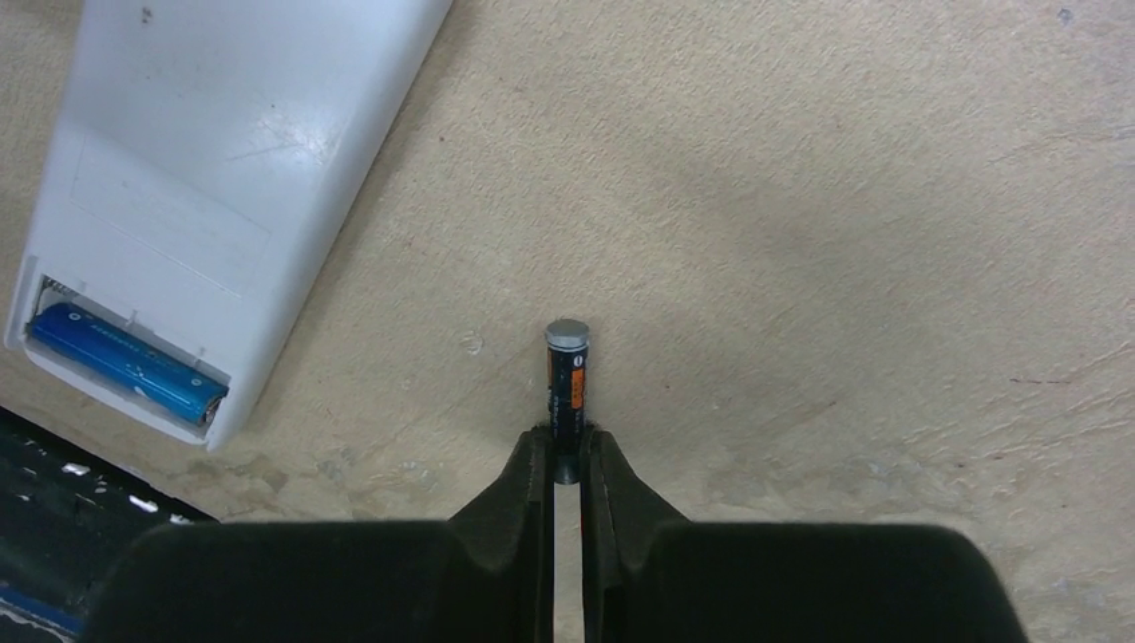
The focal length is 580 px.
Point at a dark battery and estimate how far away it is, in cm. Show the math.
Position in the image: (565, 374)
Edge pixels: (567, 319), (567, 484)
Span in the image = 484 - 319 = 165 px
Real span ≈ 4.1 cm
Distance = focal length · real span / span in the image = 580 · 4.1 / 165 = 14.4 cm
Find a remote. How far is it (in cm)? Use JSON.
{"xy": [228, 174], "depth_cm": 11.2}
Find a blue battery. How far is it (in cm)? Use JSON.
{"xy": [122, 361], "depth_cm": 13.7}
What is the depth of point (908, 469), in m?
0.151
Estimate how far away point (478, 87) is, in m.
0.120
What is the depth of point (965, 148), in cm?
12.0
